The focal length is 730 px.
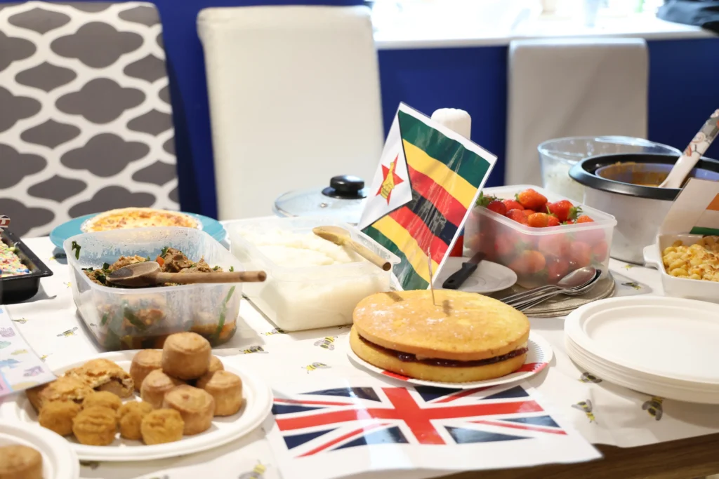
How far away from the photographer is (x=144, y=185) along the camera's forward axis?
2.15 meters

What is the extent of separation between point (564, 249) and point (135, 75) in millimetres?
1387

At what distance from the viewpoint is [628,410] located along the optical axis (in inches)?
33.5

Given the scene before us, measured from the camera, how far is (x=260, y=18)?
2.12m

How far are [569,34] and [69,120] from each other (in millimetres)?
1897

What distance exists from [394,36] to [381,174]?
1.49m

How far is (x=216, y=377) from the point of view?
78 cm

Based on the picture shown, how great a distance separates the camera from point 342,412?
32.0 inches

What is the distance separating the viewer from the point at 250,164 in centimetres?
215

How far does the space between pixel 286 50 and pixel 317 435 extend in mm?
1594

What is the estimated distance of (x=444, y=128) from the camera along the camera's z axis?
1.19m

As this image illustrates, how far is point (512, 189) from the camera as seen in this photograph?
4.79ft

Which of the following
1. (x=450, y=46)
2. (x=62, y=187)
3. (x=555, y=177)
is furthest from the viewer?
(x=450, y=46)

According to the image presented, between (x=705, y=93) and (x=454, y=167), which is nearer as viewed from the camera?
(x=454, y=167)

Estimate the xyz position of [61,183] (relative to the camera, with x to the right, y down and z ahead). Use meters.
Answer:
(-0.85, -0.16, 2.07)

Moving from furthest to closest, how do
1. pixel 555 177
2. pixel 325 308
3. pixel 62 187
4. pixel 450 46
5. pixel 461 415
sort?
1. pixel 450 46
2. pixel 62 187
3. pixel 555 177
4. pixel 325 308
5. pixel 461 415

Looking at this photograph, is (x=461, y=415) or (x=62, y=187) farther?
(x=62, y=187)

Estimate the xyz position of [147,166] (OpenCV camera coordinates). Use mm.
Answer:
(-625, -215, 2141)

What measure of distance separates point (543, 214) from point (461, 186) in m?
0.19

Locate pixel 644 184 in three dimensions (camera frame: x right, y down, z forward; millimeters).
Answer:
(571, -110, 1457)

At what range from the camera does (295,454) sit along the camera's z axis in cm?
73

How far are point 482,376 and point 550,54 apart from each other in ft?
6.72

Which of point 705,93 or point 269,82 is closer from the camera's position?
point 269,82
